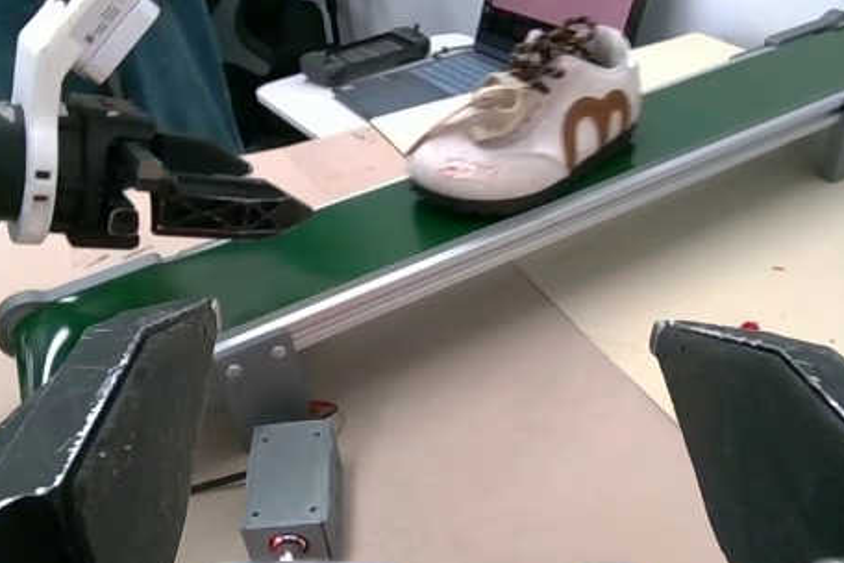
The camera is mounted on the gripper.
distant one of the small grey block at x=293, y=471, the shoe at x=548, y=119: The shoe
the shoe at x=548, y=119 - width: 7.4 cm
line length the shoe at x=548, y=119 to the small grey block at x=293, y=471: 23.6 cm
